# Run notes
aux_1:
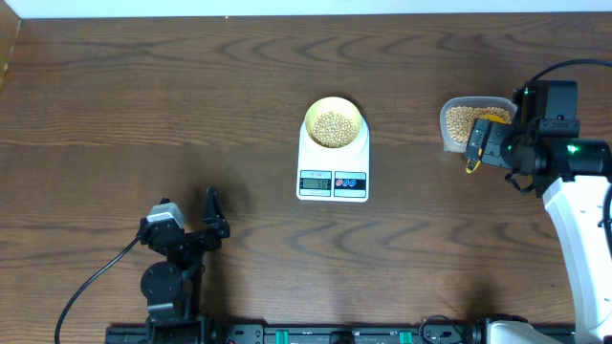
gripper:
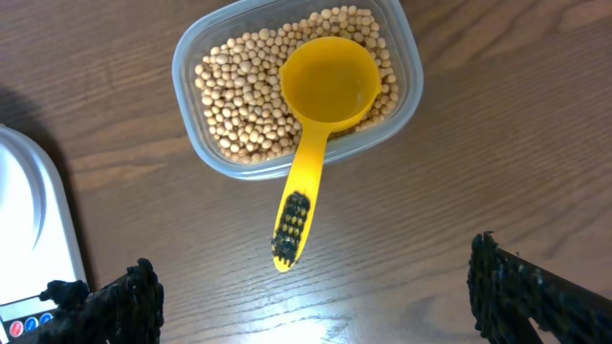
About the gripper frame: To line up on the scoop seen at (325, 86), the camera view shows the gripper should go up.
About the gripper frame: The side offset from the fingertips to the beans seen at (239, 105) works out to 47 millimetres to the left.
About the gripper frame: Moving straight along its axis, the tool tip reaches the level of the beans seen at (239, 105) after 151 millimetres.
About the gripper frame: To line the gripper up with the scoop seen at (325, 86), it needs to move 15 millimetres to the right.
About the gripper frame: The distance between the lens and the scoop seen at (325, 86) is 221 millimetres.
